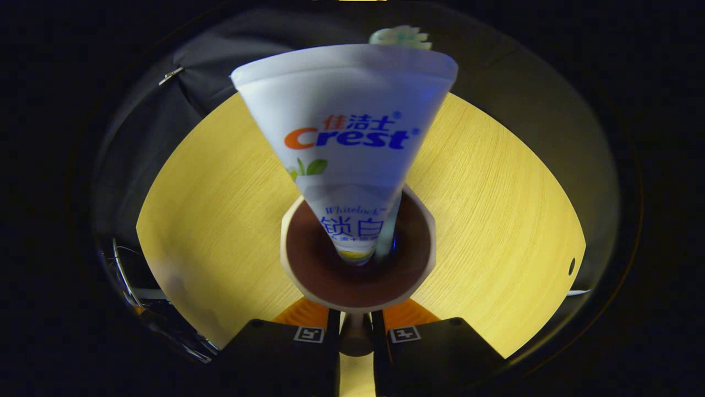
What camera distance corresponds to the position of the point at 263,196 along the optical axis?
8.18 inches

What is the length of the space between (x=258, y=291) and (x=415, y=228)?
7.90 inches

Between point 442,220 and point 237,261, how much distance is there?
0.859 feet

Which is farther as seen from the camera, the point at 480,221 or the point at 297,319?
the point at 480,221

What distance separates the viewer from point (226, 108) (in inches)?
11.32

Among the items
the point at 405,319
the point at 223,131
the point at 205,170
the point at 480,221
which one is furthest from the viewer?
the point at 223,131

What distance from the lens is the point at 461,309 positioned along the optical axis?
0.151 metres

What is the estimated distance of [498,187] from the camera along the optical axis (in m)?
0.197

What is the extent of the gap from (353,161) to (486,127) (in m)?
0.344

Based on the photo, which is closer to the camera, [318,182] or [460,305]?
[318,182]

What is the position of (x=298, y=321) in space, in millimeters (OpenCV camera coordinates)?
(-31, 75, 75)

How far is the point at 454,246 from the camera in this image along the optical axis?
178 millimetres

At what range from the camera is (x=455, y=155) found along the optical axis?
0.214 meters

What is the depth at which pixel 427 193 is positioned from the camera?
7.86 inches

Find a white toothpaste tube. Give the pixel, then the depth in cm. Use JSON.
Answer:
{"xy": [347, 138], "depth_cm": 4.1}

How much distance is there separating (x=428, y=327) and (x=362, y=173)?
3.44 inches

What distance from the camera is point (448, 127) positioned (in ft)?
0.756

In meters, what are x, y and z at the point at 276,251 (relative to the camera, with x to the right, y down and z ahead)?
(-0.090, 0.063, 0.186)
